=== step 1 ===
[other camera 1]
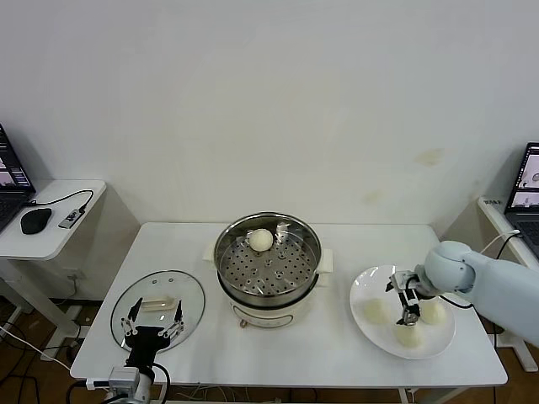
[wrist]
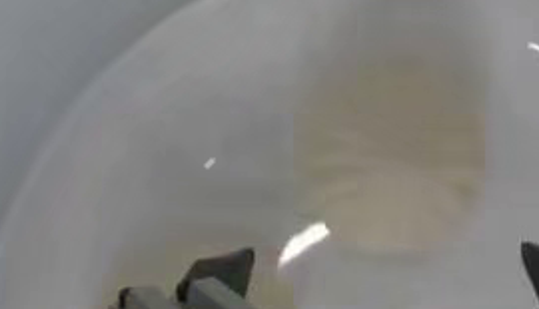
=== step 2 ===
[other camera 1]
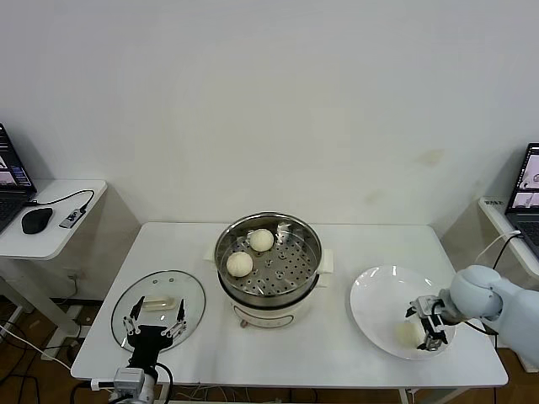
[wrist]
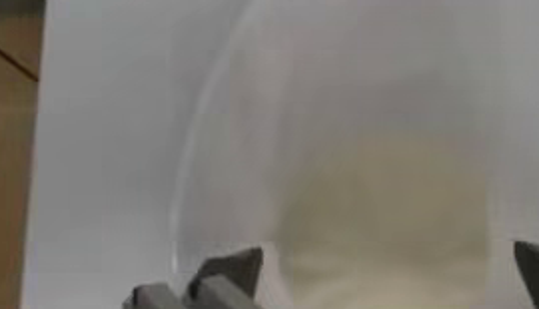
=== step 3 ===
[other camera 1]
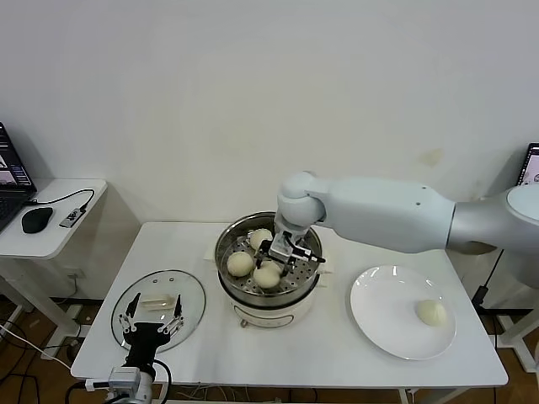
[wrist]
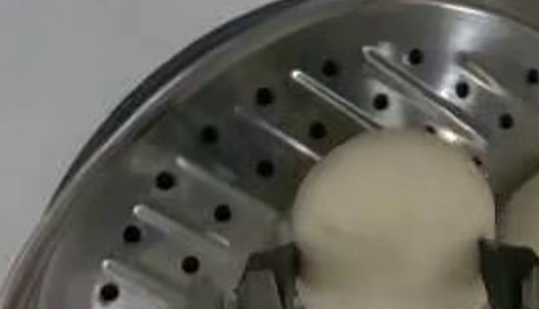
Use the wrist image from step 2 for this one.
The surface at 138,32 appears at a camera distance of 253mm.
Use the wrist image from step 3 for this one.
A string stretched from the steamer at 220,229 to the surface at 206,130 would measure 39mm.
